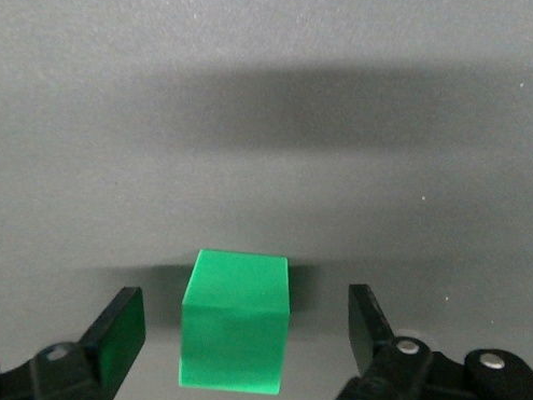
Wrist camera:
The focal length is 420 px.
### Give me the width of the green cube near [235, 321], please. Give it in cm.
3.4 cm, roughly.

